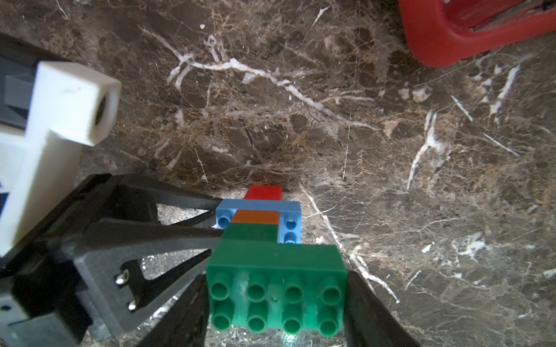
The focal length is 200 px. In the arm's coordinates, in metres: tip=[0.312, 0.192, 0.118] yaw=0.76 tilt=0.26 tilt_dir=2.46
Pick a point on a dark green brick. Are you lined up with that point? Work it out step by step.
Dark green brick: pixel (277, 264)
Going straight down, the gripper lands at: (278, 283)
Offset right in the picture ≈ 0.000 m
Offset up in the picture ≈ 0.013 m
Picture right, in the arm's axes = (cos(yaw), sin(yaw)) = (cos(0.76), sin(0.76)) = (0.725, 0.689)
Picture up, in the arm's axes = (-sin(yaw), cos(yaw)) = (-0.689, 0.725)
Move = offset right × picture right + offset up × picture up = 0.000 × (0.725, 0.689) + 0.013 × (-0.689, 0.725) = (-0.009, 0.009) m
New position = tip + move = (0.312, 0.192) + (-0.009, 0.009) = (0.303, 0.201) m
Length of the move = √((-0.009)² + 0.009²) = 0.013 m
Lined up (within 0.02 m)? 0.013 < 0.02, so yes
